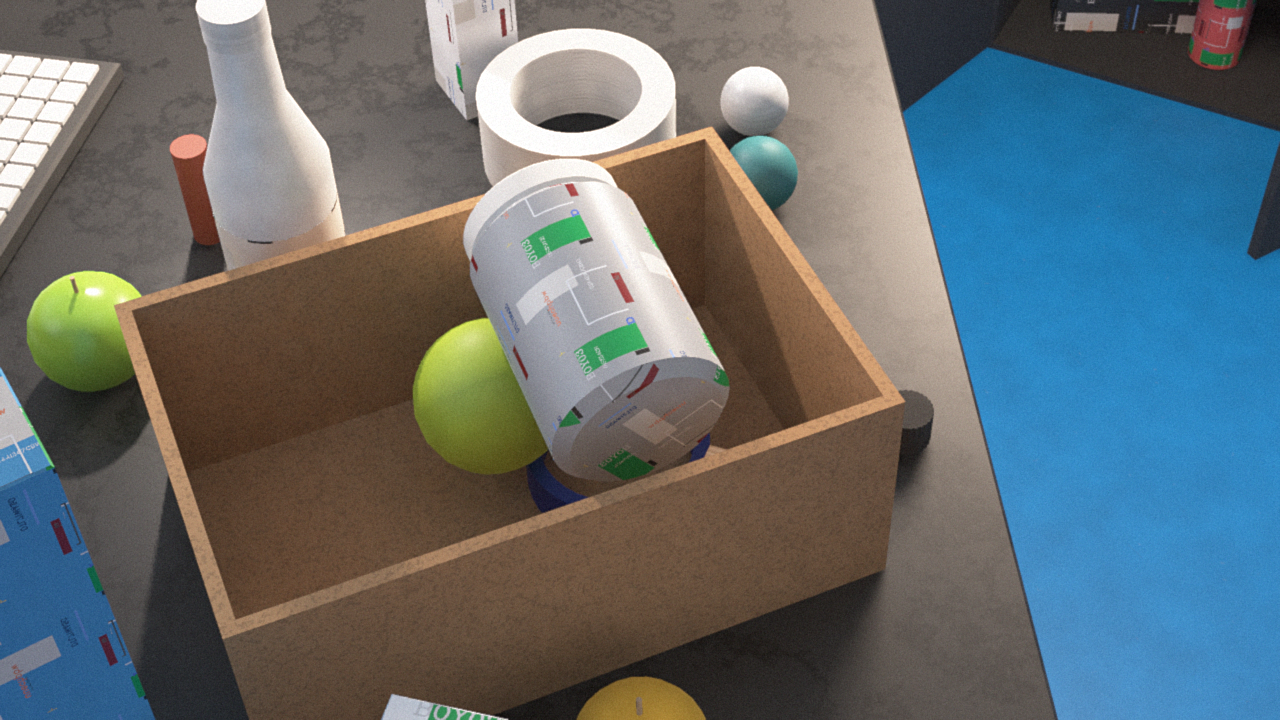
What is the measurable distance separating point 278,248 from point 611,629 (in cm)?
24.3

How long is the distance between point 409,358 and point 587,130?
0.762ft

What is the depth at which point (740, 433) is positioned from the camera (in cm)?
94.8

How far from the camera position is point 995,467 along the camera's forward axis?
194.8 cm

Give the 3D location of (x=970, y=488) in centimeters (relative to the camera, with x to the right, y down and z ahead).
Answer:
(16.3, 6.3, 92.4)

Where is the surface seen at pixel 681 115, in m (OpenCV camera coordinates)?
(0.025, -0.146, 1.123)

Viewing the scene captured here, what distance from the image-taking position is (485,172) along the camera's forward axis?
3.584ft

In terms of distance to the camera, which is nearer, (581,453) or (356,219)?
(581,453)

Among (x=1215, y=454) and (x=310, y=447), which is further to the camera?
(x=1215, y=454)

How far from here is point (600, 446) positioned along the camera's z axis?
797 mm

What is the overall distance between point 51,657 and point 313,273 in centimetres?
29.8

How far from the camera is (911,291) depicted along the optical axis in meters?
1.017

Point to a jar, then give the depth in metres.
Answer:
(592,322), 0.785 metres

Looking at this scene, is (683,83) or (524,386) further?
(683,83)

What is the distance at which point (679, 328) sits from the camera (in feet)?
2.597

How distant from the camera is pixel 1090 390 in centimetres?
201.7

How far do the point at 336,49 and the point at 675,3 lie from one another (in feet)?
0.711

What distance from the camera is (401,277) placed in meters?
0.907
